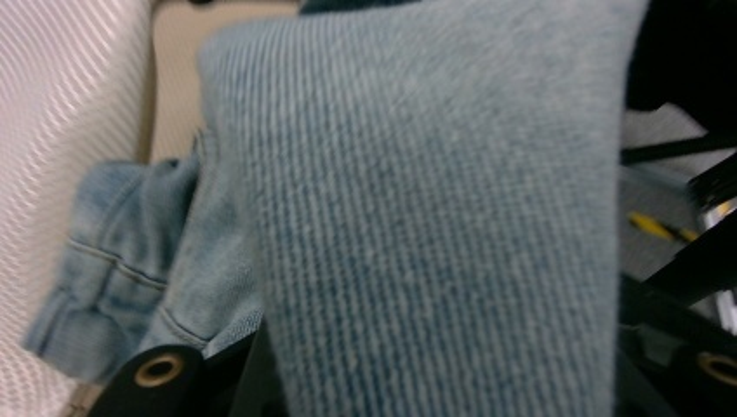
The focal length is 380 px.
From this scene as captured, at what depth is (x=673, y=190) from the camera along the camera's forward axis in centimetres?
94.3

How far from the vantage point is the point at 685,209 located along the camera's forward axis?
0.925 meters

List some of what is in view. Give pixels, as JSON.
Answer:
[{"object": "denim", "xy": [418, 216]}]
